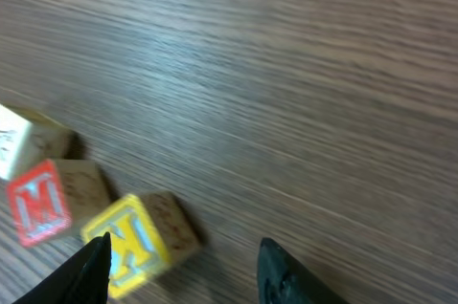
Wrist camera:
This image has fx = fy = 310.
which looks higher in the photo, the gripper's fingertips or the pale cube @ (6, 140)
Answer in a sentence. The pale cube @ (6, 140) is higher in the photo.
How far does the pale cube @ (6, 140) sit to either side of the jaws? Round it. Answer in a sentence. The off-center distance of the pale cube @ (6, 140) from the gripper centerline is 8 centimetres left.
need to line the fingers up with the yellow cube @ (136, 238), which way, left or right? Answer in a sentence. To line up with the yellow cube @ (136, 238), the gripper must shift left.
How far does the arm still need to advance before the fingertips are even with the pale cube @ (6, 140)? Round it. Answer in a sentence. Looking down the gripper's axis, the fingertips are behind the pale cube @ (6, 140) by 6 centimetres.
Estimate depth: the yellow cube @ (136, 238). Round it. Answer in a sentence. Measured from the camera, the yellow cube @ (136, 238) is 11 centimetres away.
